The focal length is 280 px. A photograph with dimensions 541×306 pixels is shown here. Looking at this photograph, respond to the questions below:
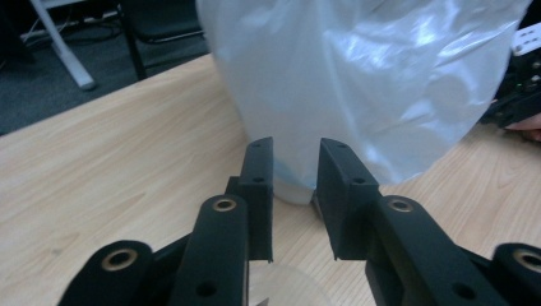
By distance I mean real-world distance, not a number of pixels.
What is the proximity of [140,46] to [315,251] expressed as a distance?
1590 mm

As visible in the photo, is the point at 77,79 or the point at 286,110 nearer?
the point at 286,110

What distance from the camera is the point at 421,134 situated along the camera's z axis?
0.651 feet

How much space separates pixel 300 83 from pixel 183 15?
963 millimetres

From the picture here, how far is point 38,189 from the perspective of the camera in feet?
1.001

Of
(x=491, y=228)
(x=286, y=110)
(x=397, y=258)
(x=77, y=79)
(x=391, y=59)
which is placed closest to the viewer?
(x=397, y=258)

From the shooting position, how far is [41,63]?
4.800 ft

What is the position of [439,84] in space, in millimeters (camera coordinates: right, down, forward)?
(102, -41, 165)

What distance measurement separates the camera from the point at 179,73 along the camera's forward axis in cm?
45.9

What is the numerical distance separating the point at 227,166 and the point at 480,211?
299 millimetres

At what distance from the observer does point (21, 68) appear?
1423mm

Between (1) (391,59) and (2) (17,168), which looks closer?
(1) (391,59)

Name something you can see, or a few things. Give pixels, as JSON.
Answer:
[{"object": "clear plastic bag", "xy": [369, 82]}]

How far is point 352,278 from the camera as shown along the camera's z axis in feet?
0.855

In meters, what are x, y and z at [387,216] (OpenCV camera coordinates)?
(0.028, 0.015, 0.067)

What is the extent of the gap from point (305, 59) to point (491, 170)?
0.348 m

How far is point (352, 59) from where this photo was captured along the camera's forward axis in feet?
0.469

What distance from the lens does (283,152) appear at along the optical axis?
8.49 inches
